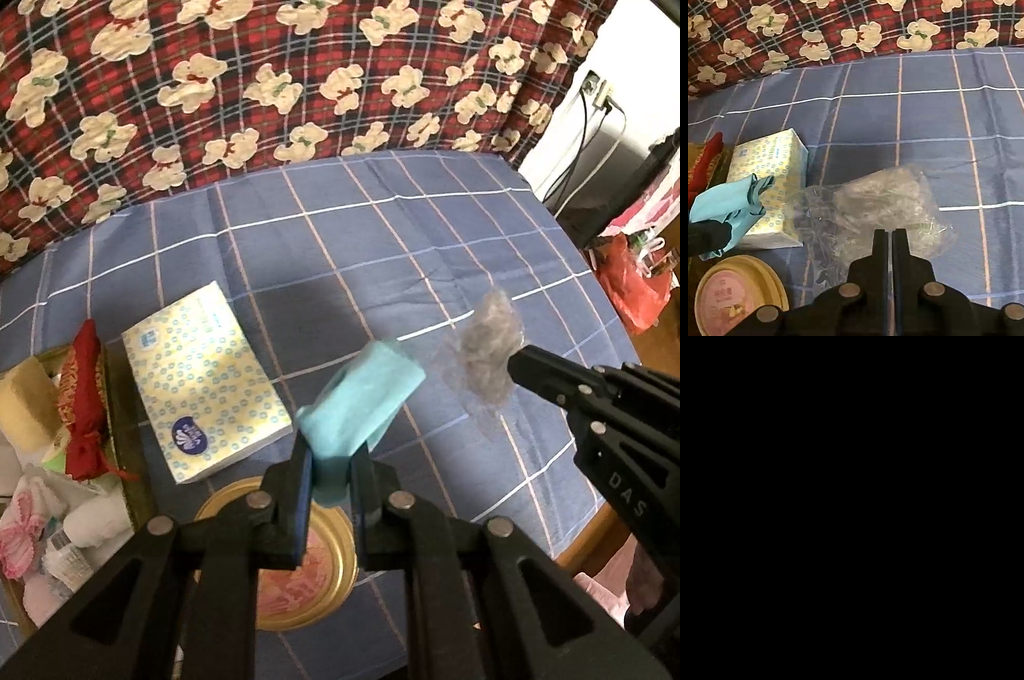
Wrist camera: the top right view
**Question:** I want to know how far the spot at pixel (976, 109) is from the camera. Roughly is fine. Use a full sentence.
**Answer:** From the lens, the spot at pixel (976, 109) is about 32 cm away.

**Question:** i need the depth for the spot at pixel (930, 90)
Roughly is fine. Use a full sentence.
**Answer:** From where the picture was taken, the spot at pixel (930, 90) is about 36 cm away.

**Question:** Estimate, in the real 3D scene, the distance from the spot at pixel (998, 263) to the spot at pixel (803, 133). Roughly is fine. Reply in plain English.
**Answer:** Straight-line distance, the spot at pixel (998, 263) to the spot at pixel (803, 133): 30 cm.

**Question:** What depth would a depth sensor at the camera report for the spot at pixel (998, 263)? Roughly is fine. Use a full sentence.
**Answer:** Relative to the camera, the spot at pixel (998, 263) sits at a depth of 21 cm.

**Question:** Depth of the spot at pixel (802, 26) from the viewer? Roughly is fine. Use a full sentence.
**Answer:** The camera sees the spot at pixel (802, 26) at a depth of 40 cm.

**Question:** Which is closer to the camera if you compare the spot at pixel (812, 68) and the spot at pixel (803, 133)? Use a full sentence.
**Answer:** From the camera's viewpoint, the closer of the spot at pixel (812, 68) and the spot at pixel (803, 133) is the spot at pixel (803, 133).

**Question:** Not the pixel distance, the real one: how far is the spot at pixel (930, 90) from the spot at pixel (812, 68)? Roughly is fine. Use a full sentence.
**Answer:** Going straight from the spot at pixel (930, 90) to the spot at pixel (812, 68) covers 23 cm.

